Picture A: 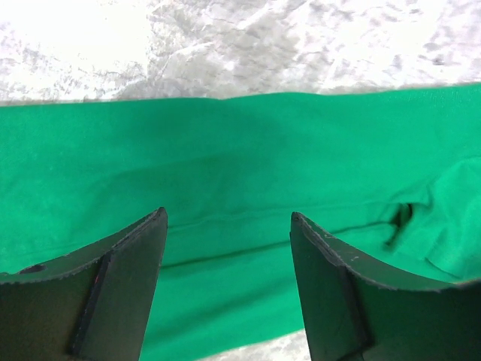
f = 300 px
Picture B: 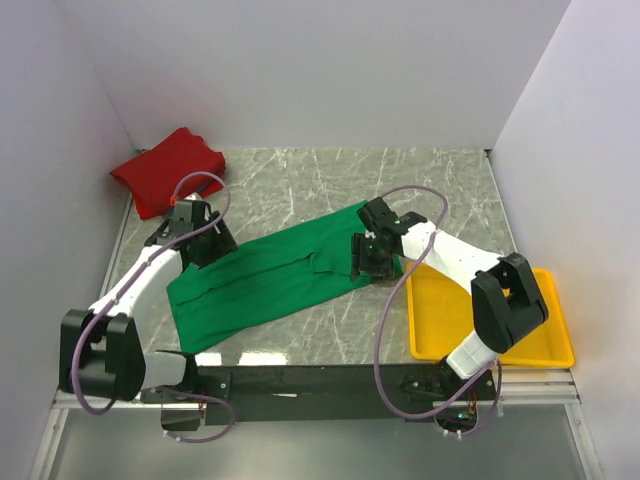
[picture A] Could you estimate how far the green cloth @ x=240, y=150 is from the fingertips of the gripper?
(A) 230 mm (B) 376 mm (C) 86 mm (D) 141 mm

C

